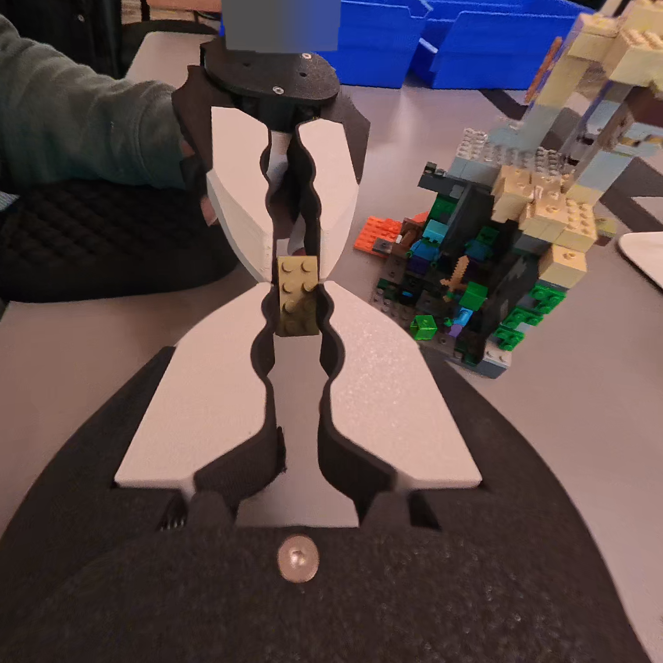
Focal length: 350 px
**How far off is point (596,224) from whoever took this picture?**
21.4 centimetres.

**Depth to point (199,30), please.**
81.4 centimetres.

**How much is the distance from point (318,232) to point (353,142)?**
6.6 centimetres.

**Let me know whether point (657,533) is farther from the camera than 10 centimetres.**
Yes.

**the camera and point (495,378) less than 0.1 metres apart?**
No.

